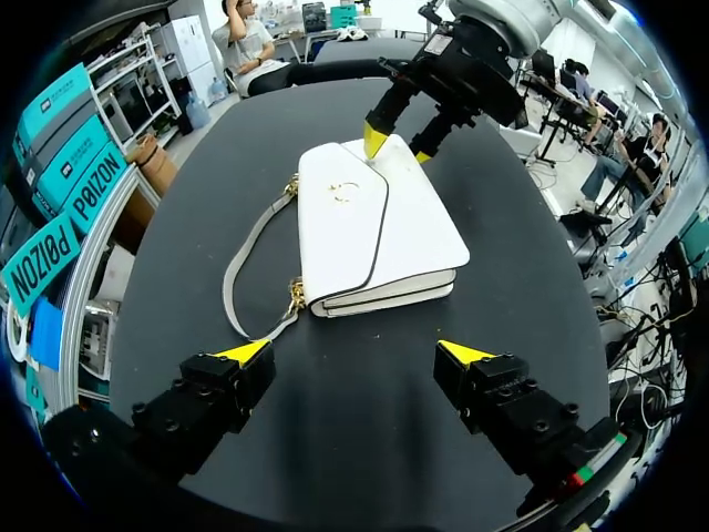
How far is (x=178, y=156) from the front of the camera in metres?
2.201

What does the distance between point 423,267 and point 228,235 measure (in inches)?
9.73

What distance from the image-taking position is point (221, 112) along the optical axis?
2772 millimetres

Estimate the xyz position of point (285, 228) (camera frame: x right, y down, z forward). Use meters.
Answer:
(-0.084, -0.043, 0.276)

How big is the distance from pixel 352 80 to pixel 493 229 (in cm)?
64.3

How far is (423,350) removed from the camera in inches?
7.73

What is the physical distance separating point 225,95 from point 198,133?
1535 mm

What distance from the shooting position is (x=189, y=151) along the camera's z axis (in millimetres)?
2203

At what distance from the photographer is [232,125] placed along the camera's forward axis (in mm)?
472

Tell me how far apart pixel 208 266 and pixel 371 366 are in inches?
8.96

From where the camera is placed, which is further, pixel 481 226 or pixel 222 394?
pixel 481 226

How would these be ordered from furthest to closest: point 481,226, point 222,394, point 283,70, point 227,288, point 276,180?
point 283,70
point 276,180
point 481,226
point 227,288
point 222,394

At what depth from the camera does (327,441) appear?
0.526 feet

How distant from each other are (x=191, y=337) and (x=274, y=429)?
0.140 m

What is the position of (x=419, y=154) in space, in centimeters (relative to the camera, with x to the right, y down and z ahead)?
(7.7, -12.9, 24.8)

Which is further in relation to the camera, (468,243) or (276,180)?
(276,180)

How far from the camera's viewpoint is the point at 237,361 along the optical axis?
79 mm

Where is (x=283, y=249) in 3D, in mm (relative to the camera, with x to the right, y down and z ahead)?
(-81, -16, 261)

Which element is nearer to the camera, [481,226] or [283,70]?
[481,226]

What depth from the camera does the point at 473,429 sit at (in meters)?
0.064

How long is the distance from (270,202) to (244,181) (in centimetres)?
8.6

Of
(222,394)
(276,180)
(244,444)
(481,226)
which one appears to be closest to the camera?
(222,394)

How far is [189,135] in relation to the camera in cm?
251.2
